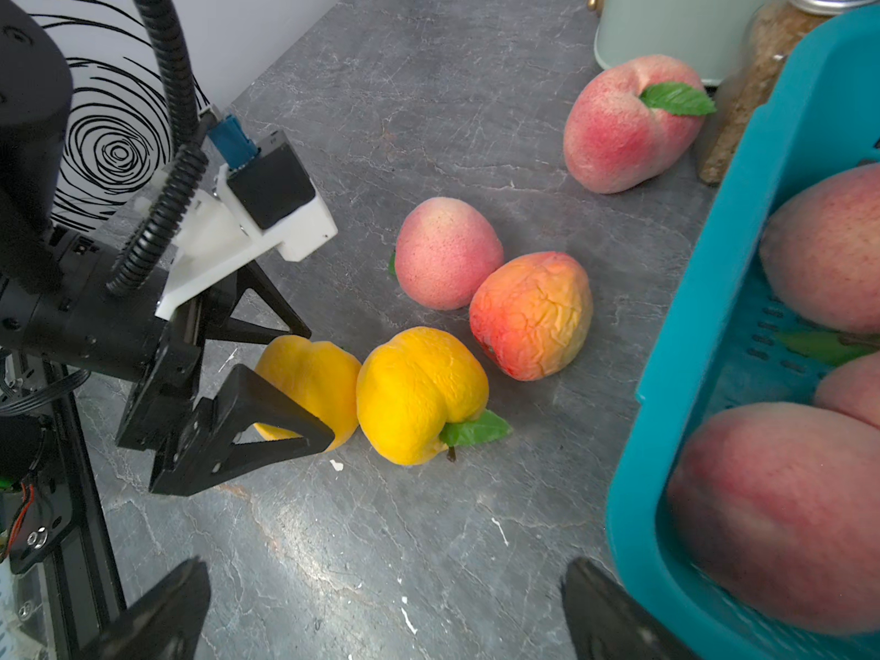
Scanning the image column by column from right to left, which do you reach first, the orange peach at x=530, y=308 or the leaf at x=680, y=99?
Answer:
the leaf
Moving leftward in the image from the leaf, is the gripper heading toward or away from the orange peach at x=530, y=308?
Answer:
toward
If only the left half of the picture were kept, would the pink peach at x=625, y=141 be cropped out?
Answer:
yes
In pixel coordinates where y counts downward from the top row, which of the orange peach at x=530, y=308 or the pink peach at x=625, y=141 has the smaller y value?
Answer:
the pink peach
